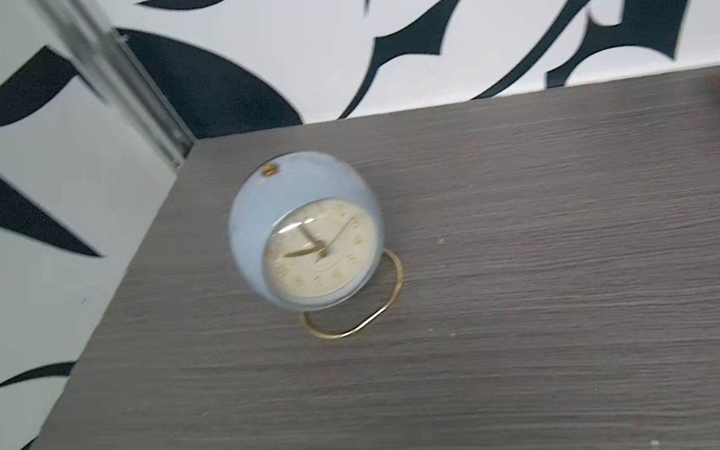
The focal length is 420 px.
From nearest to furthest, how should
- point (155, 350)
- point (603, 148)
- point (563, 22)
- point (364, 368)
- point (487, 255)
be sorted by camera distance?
point (364, 368)
point (487, 255)
point (603, 148)
point (155, 350)
point (563, 22)

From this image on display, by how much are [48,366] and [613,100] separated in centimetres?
53.3

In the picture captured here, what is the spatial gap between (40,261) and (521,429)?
41.7 cm

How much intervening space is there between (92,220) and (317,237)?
0.318 metres

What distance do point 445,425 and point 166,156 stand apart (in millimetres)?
448

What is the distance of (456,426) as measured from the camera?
0.219 metres

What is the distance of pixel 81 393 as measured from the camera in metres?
0.330

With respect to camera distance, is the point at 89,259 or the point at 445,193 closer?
the point at 445,193

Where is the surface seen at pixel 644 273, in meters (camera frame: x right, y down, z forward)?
(0.179, 0.028, 0.234)

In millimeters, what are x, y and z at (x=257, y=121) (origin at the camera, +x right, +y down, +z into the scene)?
(-109, -108, 515)

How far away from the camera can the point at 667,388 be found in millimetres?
190

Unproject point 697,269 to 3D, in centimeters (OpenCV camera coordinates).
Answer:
(20.8, 2.5, 22.3)

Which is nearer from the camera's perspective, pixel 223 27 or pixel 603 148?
pixel 603 148

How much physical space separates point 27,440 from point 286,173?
1.081 feet

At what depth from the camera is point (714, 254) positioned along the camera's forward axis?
0.225 metres

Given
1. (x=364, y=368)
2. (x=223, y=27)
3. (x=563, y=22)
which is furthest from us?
(x=223, y=27)

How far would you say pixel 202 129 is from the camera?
537 mm

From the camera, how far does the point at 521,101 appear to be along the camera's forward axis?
37.6cm

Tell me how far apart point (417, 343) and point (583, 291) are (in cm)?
11.0

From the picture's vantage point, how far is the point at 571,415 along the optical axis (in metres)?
0.200

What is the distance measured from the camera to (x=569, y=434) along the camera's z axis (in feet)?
0.639

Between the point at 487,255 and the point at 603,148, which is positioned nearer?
the point at 487,255

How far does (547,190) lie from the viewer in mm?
301
